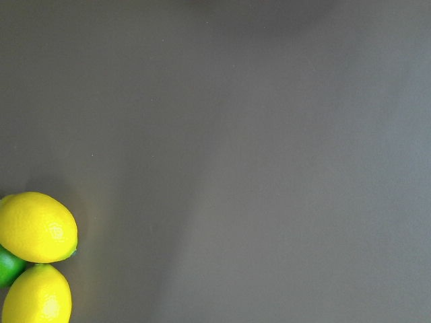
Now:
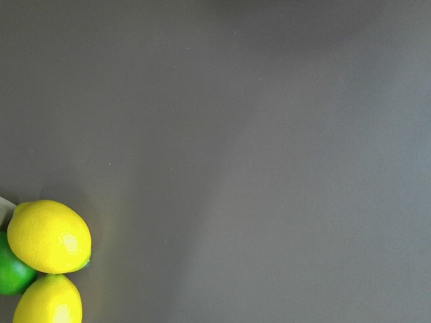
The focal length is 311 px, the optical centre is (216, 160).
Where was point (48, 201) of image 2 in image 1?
[32, 192]
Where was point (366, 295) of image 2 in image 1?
[345, 268]
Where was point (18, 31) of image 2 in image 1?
out of view
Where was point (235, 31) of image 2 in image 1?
[207, 22]
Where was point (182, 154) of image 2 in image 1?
[163, 141]
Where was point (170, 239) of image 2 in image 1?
[154, 224]
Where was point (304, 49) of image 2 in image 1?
[273, 35]
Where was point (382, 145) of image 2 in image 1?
[352, 122]
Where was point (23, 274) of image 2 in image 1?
[11, 266]
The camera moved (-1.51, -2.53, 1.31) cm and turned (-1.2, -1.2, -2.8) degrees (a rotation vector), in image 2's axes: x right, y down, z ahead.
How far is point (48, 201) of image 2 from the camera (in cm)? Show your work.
Match in image 1: (32, 192)
Lens distortion: small
Corrected for the turn = (32, 192) rotated by (1.2, 1.2, 2.8) degrees = (40, 176)
Parallax in y = 176 - 201 = -25 px
Pixels from centre = 176 - 160 = 16 px
Depth = (focal length * move down - pixels from centre * move ahead) / parallax = (311 * (-2.53) - 16 * 1.31) / (-25) = (-786.83 - 20.96) / (-25) = -807.79 / (-25) = 32.3 cm
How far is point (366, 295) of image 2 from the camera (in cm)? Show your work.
Match in image 1: (345, 268)
Lens distortion: small
Corrected for the turn = (345, 268) rotated by (1.2, 1.2, 2.8) degrees = (346, 268)
Parallax in y = 268 - 295 = -27 px
Pixels from centre = 268 - 160 = 108 px
Depth = (focal length * move down - pixels from centre * move ahead) / parallax = (311 * (-2.53) - 108 * 1.31) / (-27) = (-786.83 - 141.48) / (-27) = -928.31 / (-27) = 34.4 cm
